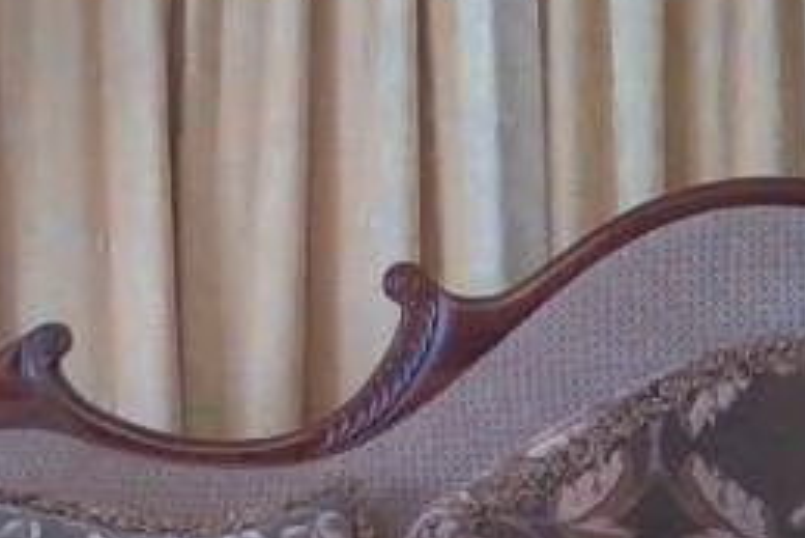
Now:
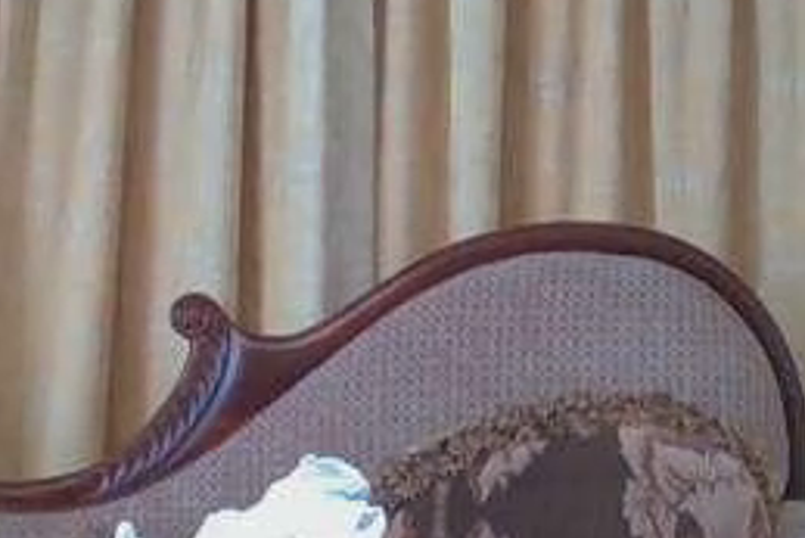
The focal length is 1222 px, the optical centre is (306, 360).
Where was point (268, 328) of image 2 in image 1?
[464, 289]
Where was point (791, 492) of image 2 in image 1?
out of view
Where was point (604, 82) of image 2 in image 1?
[761, 40]
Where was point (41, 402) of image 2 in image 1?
[242, 370]
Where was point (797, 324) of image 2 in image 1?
out of view
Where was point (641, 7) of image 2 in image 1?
out of view
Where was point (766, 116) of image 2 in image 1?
out of view
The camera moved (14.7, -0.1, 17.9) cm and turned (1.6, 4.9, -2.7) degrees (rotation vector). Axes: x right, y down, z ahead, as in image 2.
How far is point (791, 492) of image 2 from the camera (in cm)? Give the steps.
Same point in image 1: out of view, so can't triangulate
Depth by eye ~ 158.9 cm
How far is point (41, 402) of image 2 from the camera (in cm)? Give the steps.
Same point in image 1: (242, 370)
Lens distortion: small
With the camera's turn undone = (242, 370) rotated by (-1.6, -4.9, 2.7) degrees = (135, 399)
Shift in x = 135 - 41 = 94 px
Pixels from centre = 135 - 306 = -171 px
Depth = (focal length * move right - pixels from centre * move ahead) / shift = (1222 * 14.7 - (-171) * 17.9) / 94 = (17963.4 - (-3060.9)) / 94 = 21024.3 / 94 = 223.7 cm
